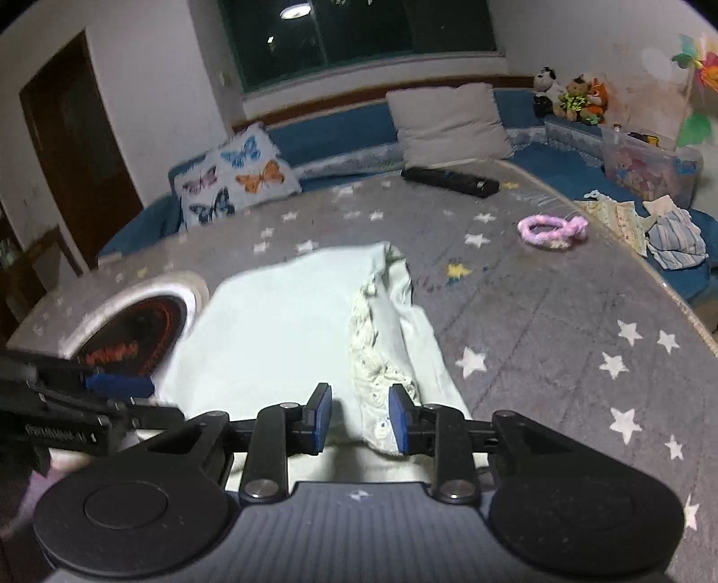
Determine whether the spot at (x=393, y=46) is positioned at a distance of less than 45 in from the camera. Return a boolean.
False
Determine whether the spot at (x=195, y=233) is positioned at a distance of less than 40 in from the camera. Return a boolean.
True
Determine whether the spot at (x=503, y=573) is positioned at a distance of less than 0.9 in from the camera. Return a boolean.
False
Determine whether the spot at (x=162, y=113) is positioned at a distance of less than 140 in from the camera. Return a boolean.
True
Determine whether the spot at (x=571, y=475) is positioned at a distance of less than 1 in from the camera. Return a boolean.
False
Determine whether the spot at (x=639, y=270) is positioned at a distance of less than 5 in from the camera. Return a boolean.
False
